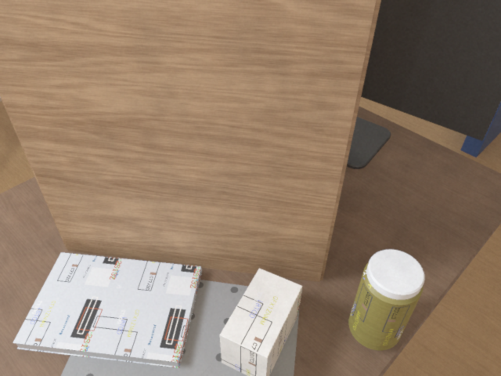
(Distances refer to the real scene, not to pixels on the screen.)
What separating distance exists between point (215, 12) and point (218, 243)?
0.37 meters

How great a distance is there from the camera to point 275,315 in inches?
23.56

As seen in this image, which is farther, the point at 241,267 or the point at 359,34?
the point at 241,267

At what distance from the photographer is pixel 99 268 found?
0.73 m

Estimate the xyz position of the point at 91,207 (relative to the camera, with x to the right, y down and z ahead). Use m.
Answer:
(-0.244, 0.029, 0.686)

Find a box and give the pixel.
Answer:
(261, 324)

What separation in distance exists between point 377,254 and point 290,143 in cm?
19.1

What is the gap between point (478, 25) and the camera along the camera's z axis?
715mm

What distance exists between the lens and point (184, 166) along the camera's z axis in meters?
0.60

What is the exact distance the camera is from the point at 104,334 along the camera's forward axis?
0.64 m

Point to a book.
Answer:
(113, 310)

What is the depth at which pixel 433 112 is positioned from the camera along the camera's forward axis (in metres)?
0.84

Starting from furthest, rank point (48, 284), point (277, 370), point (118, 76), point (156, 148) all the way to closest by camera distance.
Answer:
point (48, 284)
point (277, 370)
point (156, 148)
point (118, 76)

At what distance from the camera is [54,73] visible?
1.730 ft

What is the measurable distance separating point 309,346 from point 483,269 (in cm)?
153.8

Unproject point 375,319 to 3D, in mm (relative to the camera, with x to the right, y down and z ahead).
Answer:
(167, 176, 597)

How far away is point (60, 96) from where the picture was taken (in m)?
0.55

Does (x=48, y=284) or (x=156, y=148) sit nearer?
(x=156, y=148)

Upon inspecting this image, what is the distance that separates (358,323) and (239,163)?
283 mm
